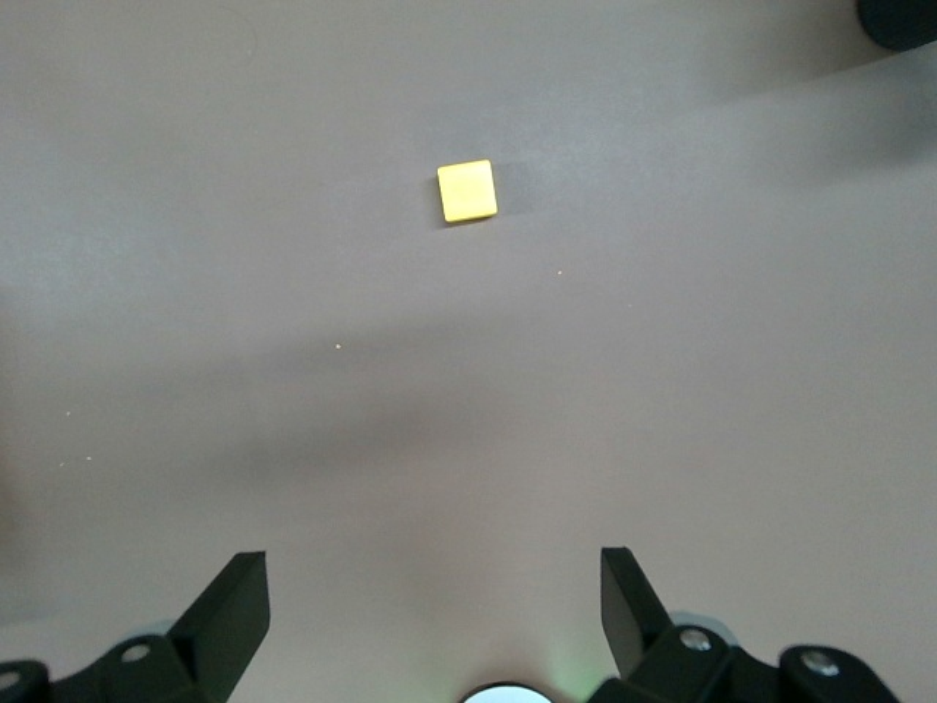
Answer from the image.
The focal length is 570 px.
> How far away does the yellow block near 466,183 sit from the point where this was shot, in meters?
about 0.527 m
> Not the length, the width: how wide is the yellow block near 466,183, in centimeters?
about 5.1 cm
